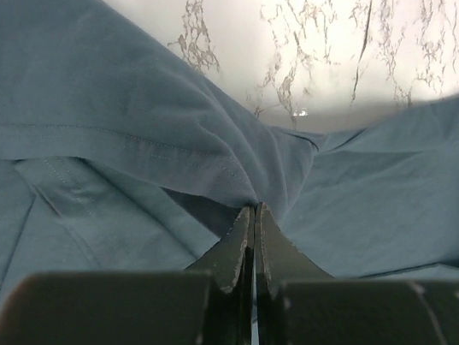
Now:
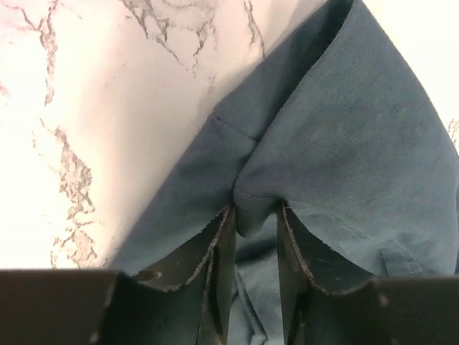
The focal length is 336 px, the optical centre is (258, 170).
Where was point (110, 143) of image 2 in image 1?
out of view
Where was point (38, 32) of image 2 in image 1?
out of view
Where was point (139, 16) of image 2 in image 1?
out of view
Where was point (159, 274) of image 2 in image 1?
on the gripper
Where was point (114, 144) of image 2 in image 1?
out of view
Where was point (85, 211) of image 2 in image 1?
out of view
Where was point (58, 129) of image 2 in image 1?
out of view
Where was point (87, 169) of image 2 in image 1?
out of view
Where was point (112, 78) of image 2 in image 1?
out of view
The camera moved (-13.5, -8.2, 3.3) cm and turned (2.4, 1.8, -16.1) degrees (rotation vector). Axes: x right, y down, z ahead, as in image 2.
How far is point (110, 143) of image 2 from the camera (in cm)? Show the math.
Match in image 1: out of view, so can't triangulate
Depth ~ 12.4 cm
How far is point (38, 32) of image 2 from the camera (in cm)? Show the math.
Match in image 1: out of view, so can't triangulate
Depth ~ 10.4 cm
